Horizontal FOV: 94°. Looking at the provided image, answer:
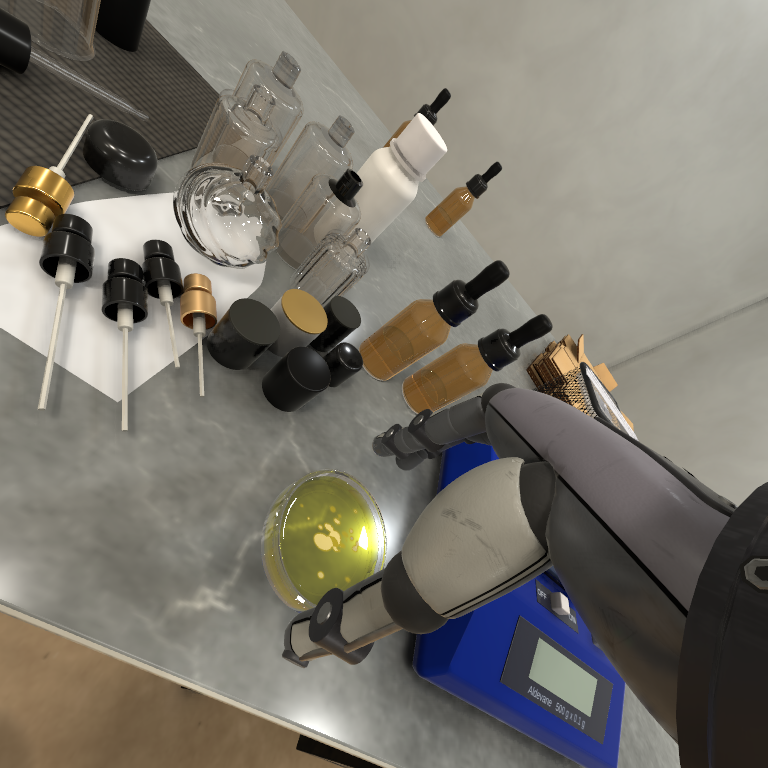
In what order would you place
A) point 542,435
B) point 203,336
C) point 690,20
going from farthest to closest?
point 690,20 > point 203,336 > point 542,435

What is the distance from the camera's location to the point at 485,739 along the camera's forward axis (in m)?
0.185

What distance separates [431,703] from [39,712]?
2.508 ft

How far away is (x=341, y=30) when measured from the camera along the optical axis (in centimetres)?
200.0

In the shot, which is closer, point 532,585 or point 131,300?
point 131,300

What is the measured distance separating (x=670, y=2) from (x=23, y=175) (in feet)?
8.974

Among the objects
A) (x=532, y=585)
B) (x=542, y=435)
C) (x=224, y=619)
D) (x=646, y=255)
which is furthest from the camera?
(x=646, y=255)

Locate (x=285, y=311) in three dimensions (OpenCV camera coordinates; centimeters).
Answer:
(-5.1, -3.8, 18.4)

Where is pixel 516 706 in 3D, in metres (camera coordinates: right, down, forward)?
(0.066, 0.160, 0.176)

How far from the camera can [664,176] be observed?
81.78 inches

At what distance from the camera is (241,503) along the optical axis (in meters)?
0.154

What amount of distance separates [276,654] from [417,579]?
3.78 inches

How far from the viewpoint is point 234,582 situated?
0.138m

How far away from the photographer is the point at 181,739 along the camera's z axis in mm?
646

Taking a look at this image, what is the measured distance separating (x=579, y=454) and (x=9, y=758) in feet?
2.976

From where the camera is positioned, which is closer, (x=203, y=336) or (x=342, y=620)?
(x=342, y=620)

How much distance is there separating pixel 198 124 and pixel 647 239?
2.850m

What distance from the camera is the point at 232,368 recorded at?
0.179m

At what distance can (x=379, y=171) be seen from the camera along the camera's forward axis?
241mm

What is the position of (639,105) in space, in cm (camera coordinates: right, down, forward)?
(137.5, -149.9, 191.4)

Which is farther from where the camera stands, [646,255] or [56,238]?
[646,255]

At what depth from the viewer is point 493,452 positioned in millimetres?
242

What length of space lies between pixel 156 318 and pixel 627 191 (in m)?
2.794
